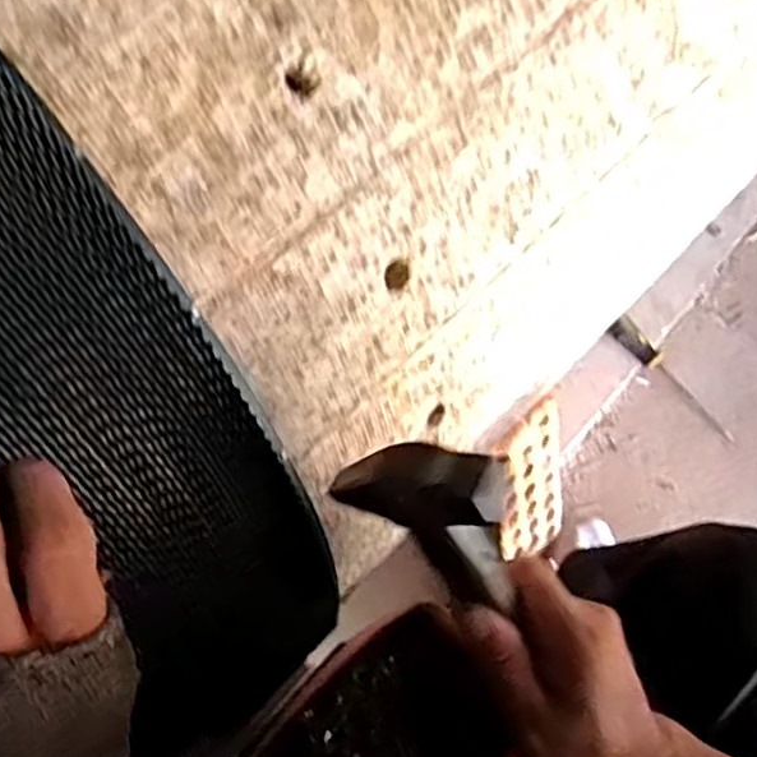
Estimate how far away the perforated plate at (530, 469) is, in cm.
89.0
